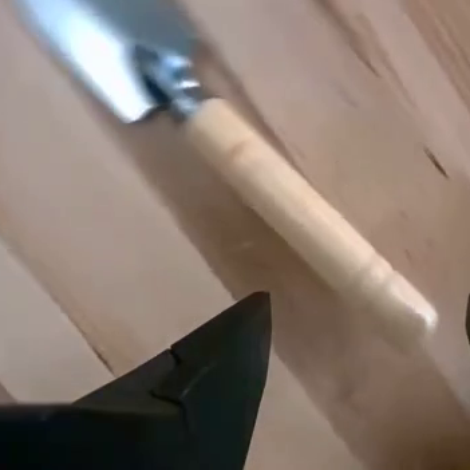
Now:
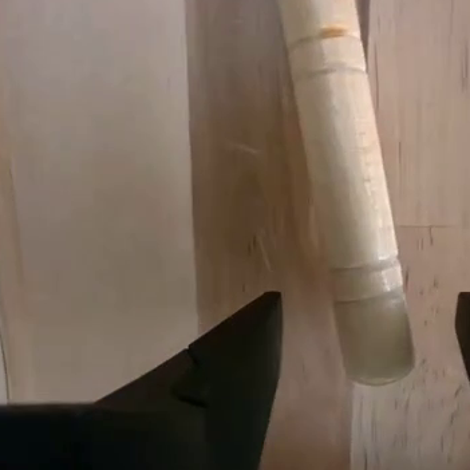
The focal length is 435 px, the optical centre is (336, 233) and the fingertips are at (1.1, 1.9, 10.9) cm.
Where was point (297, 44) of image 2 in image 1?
[221, 164]
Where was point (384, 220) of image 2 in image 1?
[352, 238]
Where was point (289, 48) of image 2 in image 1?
[220, 170]
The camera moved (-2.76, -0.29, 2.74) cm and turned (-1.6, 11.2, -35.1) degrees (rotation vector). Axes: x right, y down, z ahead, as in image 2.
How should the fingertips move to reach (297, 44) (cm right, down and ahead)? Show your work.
Match in image 1: (221, 164)
Lens distortion: small
With the camera's turn undone = (221, 164) rotated by (1.6, -11.2, 35.1) degrees = (199, 64)
Parallax in x = 199 - 297 = -98 px
Pixels from centre = 199 - 336 = -137 px
Depth = (focal length * move right - pixels from centre * move ahead) / parallax = (435 * (-2.76) - (-137) * 2.74) / (-98) = (-1200.6 - (-375.38)) / (-98) = -825.22 / (-98) = 8.4 cm
Right of the camera = (x - centre x) * depth / focal length = (297 - 336) * 8.4 / 435 = -0.8 cm
Down from the camera = (y - centre y) * depth / focal length = (44 - 233) * 8.4 / 435 = -3.6 cm
Offset = (right, down, depth) - fingertips = (-0.8, -3.6, 8.4) - (1.1, 1.9, 10.9) = (-1.9, -5.5, -2.5) cm
Between the fingers? no
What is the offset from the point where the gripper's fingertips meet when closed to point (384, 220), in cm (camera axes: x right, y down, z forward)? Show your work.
Match in image 1: (352, 238)
Lens distortion: small
With the camera's turn undone = (352, 238) rotated by (1.6, -11.2, 35.1) degrees = (269, 209)
Parallax in x = 269 - 384 = -115 px
Pixels from centre = 269 - 336 = -67 px
Depth = (focal length * move right - pixels from centre * move ahead) / parallax = (435 * (-2.76) - (-67) * 2.74) / (-115) = (-1200.6 - (-183.58)) / (-115) = -1017.02 / (-115) = 8.8 cm
Right of the camera = (x - centre x) * depth / focal length = (384 - 336) * 8.8 / 435 = 1.0 cm
Down from the camera = (y - centre y) * depth / focal length = (220 - 233) * 8.8 / 435 = -0.3 cm
Offset = (right, down, depth) - fingertips = (1.0, -0.3, 8.8) - (1.1, 1.9, 10.9) = (-0.1, -2.2, -2.1) cm
Between the fingers? no
